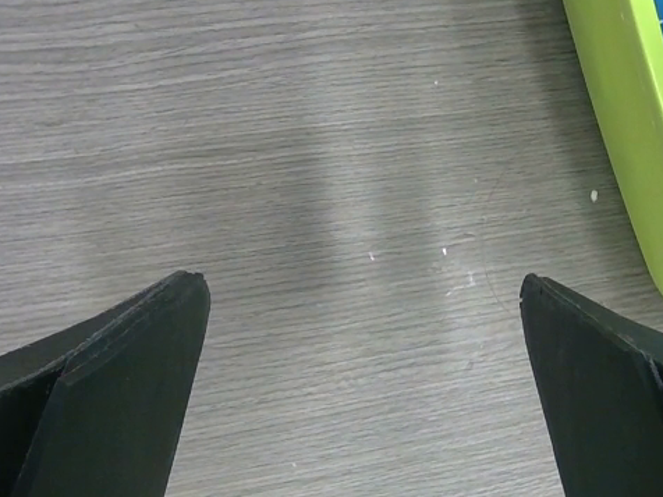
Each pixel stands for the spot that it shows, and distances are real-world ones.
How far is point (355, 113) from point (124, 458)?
0.178 meters

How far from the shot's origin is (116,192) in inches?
9.40

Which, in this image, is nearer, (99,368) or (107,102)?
(99,368)

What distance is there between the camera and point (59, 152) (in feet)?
0.772

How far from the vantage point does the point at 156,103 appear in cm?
23.7

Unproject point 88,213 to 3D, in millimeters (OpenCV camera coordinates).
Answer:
(-102, -15, 238)

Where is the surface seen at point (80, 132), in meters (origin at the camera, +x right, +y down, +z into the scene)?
(-0.105, -0.049, 0.235)

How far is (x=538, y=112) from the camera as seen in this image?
0.252m

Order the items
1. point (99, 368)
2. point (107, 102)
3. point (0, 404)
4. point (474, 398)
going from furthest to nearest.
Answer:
point (474, 398)
point (107, 102)
point (99, 368)
point (0, 404)

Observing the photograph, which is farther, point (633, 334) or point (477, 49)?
point (477, 49)

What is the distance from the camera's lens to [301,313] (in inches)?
9.86

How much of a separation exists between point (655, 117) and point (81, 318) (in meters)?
0.241

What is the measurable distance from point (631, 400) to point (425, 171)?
0.570ft

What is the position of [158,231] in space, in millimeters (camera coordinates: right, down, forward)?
(-74, -7, 242)

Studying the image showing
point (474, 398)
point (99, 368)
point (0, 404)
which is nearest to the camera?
point (0, 404)

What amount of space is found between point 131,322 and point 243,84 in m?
0.155

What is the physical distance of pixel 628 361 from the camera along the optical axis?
0.087m

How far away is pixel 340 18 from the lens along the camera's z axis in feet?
0.788

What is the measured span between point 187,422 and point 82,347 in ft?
0.545

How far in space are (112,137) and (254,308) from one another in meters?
0.095

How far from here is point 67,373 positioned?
8.6 centimetres

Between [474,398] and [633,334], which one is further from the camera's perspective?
[474,398]

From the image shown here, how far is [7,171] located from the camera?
23.4 centimetres
